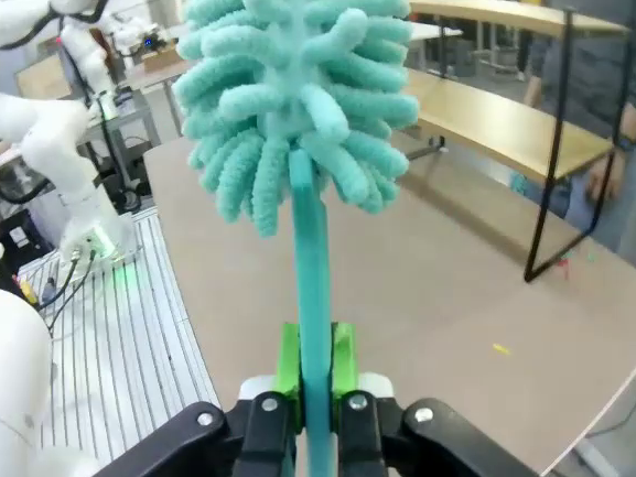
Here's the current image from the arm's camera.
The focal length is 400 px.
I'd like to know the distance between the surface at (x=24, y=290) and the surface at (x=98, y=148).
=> around 1875 mm
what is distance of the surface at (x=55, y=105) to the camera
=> around 781 mm
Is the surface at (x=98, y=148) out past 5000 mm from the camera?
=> no
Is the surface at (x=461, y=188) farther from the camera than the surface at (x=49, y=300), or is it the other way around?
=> the surface at (x=49, y=300)
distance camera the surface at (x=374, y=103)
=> around 103 mm
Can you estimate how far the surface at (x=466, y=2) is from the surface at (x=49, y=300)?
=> around 1052 mm
